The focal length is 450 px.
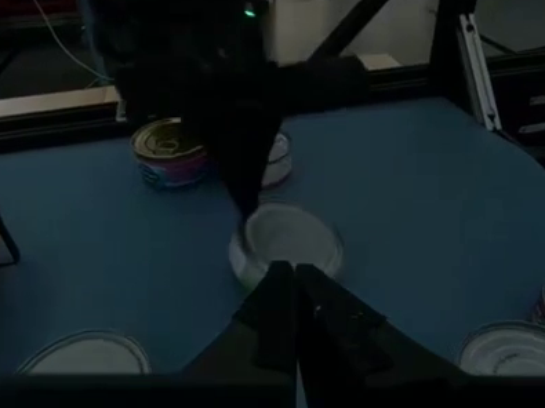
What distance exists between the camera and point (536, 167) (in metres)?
0.47

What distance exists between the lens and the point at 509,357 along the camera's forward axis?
26.2 centimetres

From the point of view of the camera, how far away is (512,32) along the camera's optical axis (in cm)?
323.3

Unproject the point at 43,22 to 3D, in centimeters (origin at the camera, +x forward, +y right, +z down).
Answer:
(318.3, -165.9, -131.2)

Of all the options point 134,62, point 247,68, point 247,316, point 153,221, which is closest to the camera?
point 247,316

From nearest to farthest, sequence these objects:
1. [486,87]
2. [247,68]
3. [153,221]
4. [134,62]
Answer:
[134,62], [247,68], [153,221], [486,87]

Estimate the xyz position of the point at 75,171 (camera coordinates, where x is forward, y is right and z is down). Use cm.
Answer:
(50.2, -22.5, -3.7)

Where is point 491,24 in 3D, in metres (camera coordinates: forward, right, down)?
(3.398, 1.649, -1.354)

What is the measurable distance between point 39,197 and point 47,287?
14.1 centimetres

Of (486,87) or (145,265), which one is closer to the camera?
(145,265)

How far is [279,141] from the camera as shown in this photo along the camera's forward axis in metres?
0.48

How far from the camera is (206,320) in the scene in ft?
1.08

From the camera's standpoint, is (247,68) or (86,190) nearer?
(247,68)

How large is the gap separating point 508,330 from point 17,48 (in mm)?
3959

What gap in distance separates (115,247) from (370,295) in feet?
0.74

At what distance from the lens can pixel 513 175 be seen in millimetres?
462

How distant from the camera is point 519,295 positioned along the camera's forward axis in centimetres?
33.7

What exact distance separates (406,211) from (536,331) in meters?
0.17

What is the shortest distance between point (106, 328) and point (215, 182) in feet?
0.65

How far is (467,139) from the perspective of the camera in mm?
524

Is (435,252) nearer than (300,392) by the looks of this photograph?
No

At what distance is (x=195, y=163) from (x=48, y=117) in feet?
0.86

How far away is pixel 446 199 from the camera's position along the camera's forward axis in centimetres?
43.6
